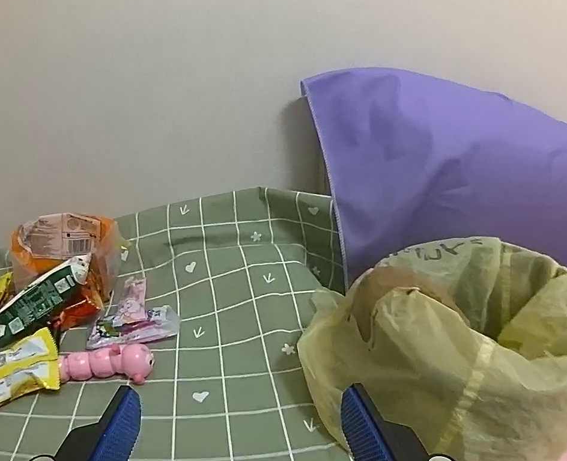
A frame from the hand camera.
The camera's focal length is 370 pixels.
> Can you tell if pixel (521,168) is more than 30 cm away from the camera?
yes
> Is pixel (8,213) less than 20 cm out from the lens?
no
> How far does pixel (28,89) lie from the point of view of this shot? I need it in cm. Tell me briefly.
About 41.3 cm.
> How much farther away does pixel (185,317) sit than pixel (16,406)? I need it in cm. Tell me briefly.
Around 16.2 cm, I think.
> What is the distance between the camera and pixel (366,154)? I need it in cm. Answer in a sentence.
That's 46.4 cm.
